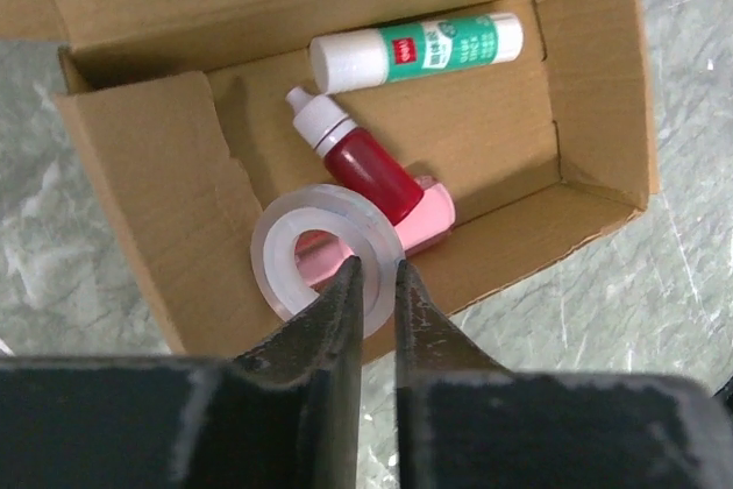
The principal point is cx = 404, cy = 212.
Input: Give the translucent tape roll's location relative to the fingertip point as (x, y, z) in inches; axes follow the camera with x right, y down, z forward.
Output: (-0.6, -0.7, -0.2)
